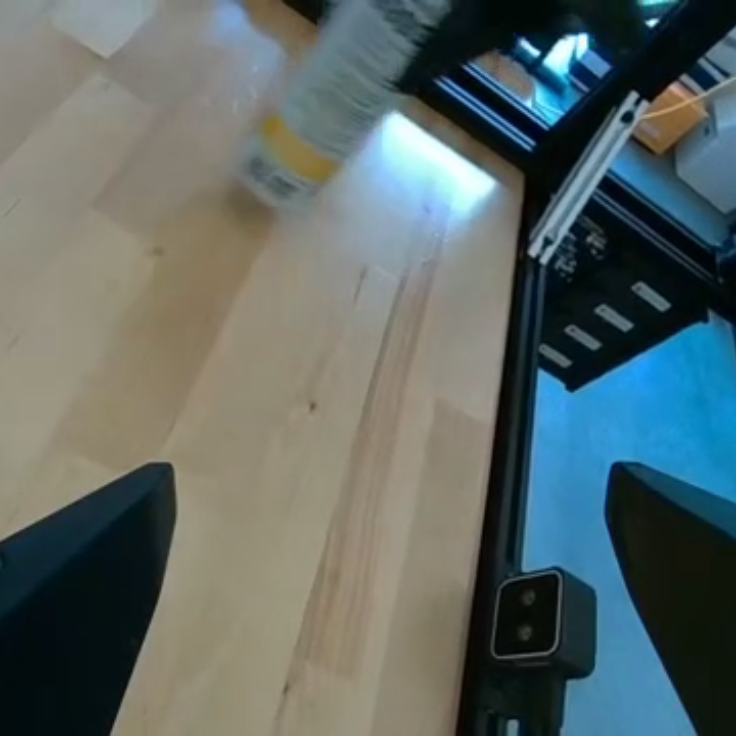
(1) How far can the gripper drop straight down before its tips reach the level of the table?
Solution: 204 millimetres
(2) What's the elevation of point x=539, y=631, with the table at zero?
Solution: 44 millimetres
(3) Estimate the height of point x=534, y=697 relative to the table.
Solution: 30 millimetres
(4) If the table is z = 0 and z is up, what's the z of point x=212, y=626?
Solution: 0 millimetres
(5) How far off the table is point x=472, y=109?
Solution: 21 millimetres
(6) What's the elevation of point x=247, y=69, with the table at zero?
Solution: 0 millimetres
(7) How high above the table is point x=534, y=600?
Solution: 41 millimetres
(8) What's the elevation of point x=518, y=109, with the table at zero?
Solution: 28 millimetres
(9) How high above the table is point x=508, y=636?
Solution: 25 millimetres
